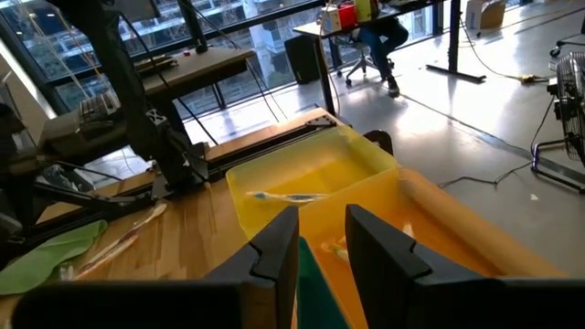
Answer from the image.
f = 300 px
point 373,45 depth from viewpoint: 3.07 m.
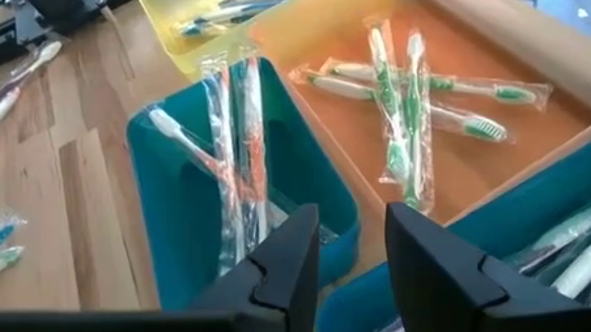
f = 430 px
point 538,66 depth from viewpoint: 0.33 m.
